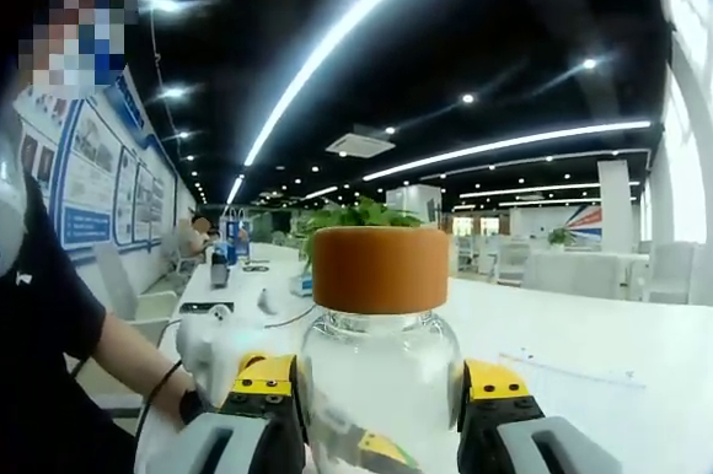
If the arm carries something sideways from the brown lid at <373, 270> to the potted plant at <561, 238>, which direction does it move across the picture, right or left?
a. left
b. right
b. right
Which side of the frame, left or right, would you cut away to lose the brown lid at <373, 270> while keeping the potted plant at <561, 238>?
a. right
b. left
b. left
